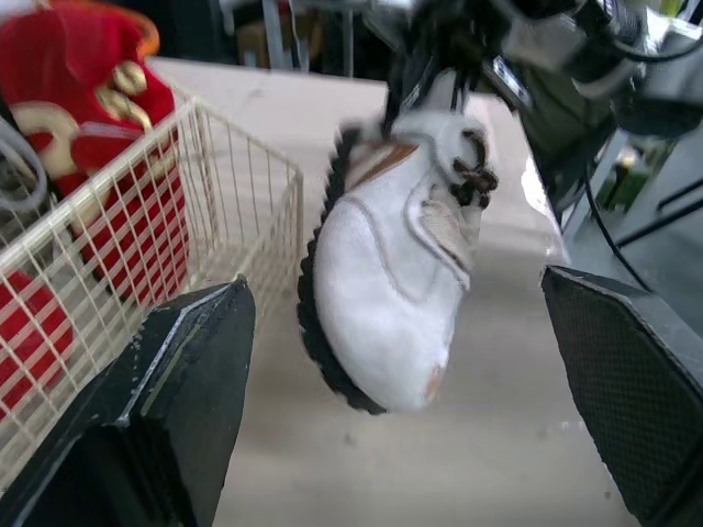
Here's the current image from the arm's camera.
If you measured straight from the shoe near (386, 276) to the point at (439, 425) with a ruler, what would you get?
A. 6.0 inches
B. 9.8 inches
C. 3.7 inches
A. 6.0 inches
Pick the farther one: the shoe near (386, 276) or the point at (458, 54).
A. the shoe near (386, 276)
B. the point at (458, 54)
B. the point at (458, 54)
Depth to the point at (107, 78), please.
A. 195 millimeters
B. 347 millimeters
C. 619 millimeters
A. 195 millimeters
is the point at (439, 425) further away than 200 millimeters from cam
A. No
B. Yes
B. Yes
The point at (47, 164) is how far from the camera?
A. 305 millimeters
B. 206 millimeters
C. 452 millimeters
B. 206 millimeters
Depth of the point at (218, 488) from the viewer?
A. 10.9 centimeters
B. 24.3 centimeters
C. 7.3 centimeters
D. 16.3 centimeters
C. 7.3 centimeters
